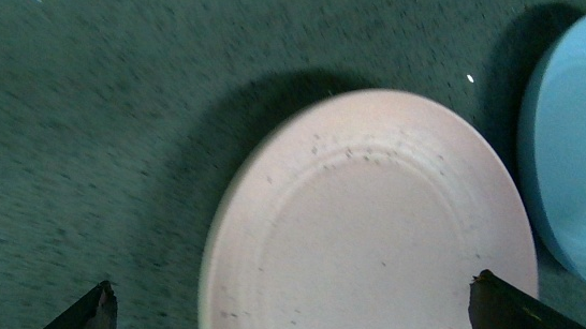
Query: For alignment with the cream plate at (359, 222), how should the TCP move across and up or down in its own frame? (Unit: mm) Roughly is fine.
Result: 55 mm right; 66 mm down.
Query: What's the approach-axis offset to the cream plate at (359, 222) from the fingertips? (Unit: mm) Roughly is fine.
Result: Around 132 mm.
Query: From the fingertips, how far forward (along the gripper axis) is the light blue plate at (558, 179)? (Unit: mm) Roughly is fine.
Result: Around 211 mm.
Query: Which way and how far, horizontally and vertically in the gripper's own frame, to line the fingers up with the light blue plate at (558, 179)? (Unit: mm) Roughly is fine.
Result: 227 mm right; 78 mm down.
